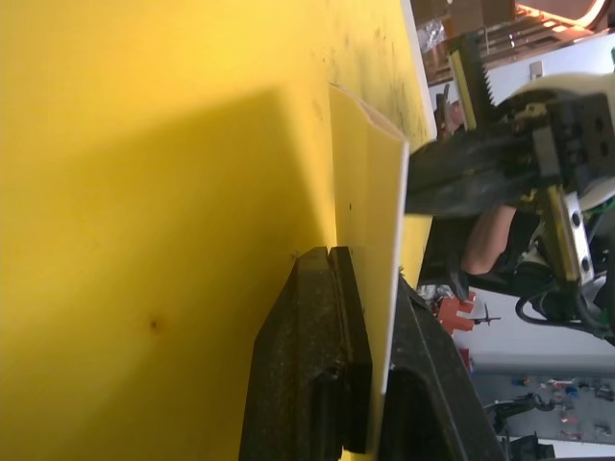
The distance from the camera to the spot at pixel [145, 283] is 6.9 cm.
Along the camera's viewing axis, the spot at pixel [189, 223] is 7.9 cm out.
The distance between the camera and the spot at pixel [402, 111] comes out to 28.1 cm.
